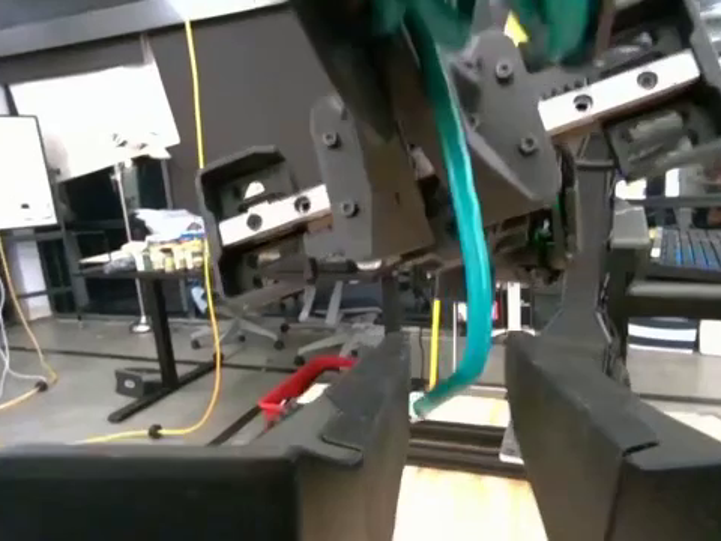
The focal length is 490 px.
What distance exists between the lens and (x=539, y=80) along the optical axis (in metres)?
0.162

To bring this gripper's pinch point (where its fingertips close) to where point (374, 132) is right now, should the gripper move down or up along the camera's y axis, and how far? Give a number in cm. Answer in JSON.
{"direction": "up", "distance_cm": 5.2}

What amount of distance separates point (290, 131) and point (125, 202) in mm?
1585

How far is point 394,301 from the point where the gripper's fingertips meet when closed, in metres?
2.162

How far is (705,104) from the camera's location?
14.4 cm

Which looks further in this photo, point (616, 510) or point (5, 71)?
point (5, 71)

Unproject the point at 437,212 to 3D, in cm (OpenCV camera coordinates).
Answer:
(2.5, -1.9, 15.6)

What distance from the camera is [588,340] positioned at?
44.8 cm

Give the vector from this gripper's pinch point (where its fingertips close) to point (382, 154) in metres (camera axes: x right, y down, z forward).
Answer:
(-0.014, -0.050, 0.015)

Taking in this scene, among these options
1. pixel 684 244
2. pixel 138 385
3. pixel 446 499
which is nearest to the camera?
pixel 446 499

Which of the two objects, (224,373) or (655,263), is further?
(224,373)

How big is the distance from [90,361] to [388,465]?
4.081 m

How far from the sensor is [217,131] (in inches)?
152.14

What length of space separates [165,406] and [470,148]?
2.911 m

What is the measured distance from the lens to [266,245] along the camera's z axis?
0.194m

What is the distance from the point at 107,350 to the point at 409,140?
4221 mm

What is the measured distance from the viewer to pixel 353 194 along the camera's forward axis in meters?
0.159

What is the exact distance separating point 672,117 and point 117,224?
16.005 ft

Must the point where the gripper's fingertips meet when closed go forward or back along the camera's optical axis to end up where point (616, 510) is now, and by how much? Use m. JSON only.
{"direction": "back", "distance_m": 0.051}

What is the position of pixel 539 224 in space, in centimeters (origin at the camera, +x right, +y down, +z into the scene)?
(10.2, -2.6, 26.8)

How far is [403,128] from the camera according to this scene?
0.115 meters

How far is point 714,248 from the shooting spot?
0.892 m

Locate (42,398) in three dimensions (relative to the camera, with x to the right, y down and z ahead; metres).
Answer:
(-1.871, 0.762, 3.025)

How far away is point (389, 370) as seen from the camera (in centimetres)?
8.4

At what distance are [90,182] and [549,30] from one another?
502.1 centimetres

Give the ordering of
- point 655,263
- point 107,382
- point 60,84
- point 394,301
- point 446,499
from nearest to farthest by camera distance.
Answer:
point 446,499 → point 655,263 → point 394,301 → point 107,382 → point 60,84
